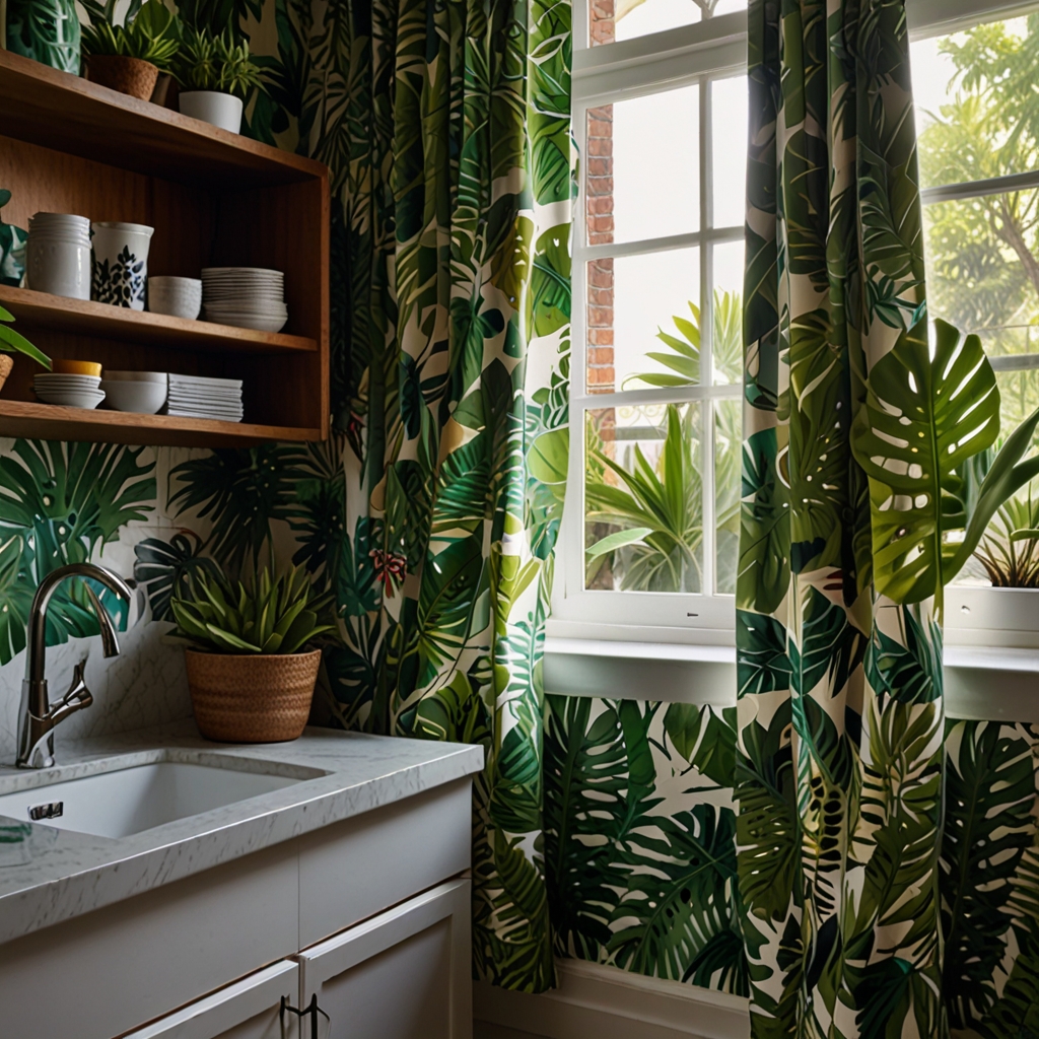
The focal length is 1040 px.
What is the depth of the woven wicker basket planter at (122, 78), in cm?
171.7
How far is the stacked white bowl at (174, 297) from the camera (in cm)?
181.9
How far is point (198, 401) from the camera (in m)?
1.85
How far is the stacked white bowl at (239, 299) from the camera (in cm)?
195.2
